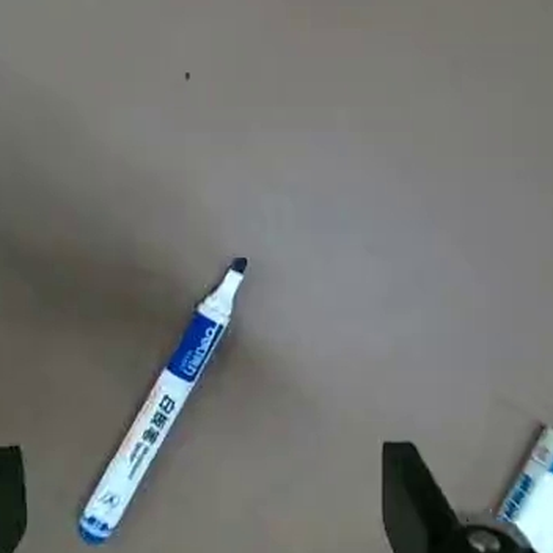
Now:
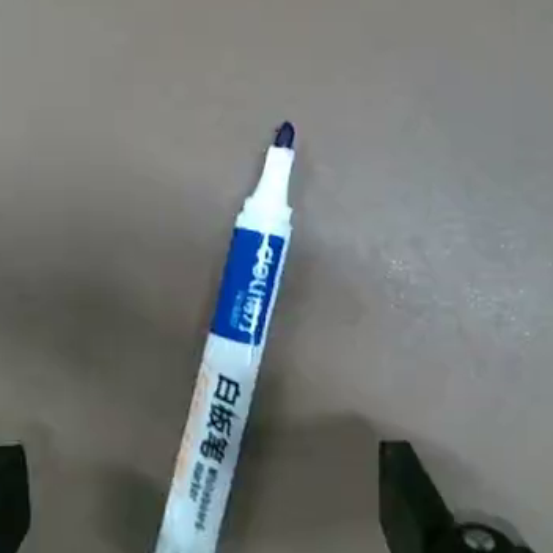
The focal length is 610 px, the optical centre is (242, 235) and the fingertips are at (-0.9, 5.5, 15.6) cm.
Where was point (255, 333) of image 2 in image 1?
[192, 376]
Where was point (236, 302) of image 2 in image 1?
[185, 356]
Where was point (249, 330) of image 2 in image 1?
[189, 374]
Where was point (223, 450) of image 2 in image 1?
[156, 437]
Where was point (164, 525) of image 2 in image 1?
[107, 473]
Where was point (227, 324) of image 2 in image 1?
[176, 367]
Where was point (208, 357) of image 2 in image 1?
[160, 382]
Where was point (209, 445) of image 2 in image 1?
[149, 433]
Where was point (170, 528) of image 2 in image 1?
[111, 476]
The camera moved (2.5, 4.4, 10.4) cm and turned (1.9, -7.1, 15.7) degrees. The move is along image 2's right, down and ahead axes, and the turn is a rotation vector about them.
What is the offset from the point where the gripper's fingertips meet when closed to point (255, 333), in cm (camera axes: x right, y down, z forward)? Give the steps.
Match in image 1: (192, 376)
Lens distortion: small
With the camera's turn undone = (192, 376) rotated by (-1.9, 7.1, -15.7) degrees = (310, 396)
Shift in y = 396 - 333 = 63 px
Pixels from centre = 396 - 235 = 161 px
Depth = (focal length · move down - pixels from centre · move ahead) / shift = (610 · 4.4 - 161 · 10.4) / 63 = (2684 - 1674.4) / 63 = 1009.6 / 63 = 16.0 cm
Right of the camera = (x - centre x) · depth / focal length = (255 - 242) · 16.0 / 610 = 0.3 cm
Down from the camera = (y - centre y) · depth / focal length = (333 - 235) · 16.0 / 610 = 2.6 cm
From the fingertips = (right, down, depth) - fingertips = (0.3, 2.6, 16.0) - (-0.9, 5.5, 15.6) = (1.2, -2.9, 0.4) cm
Is that point where the fingertips would close? no
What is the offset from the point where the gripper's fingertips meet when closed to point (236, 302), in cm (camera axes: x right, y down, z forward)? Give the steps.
Match in image 1: (185, 356)
Lens distortion: small
With the camera's turn undone = (185, 356) rotated by (-1.9, 7.1, -15.7) degrees = (298, 378)
Shift in y = 378 - 302 = 76 px
Pixels from centre = 378 - 235 = 143 px
Depth = (focal length · move down - pixels from centre · move ahead) / shift = (610 · 4.4 - 143 · 10.4) / 76 = (2684 - 1487.2) / 76 = 1196.8 / 76 = 15.7 cm
Right of the camera = (x - centre x) · depth / focal length = (236 - 242) · 15.7 / 610 = -0.2 cm
Down from the camera = (y - centre y) · depth / focal length = (302 - 235) · 15.7 / 610 = 1.7 cm
From the fingertips = (right, down, depth) - fingertips = (-0.2, 1.7, 15.7) - (-0.9, 5.5, 15.6) = (0.7, -3.8, 0.1) cm
Is that point where the fingertips would close? no
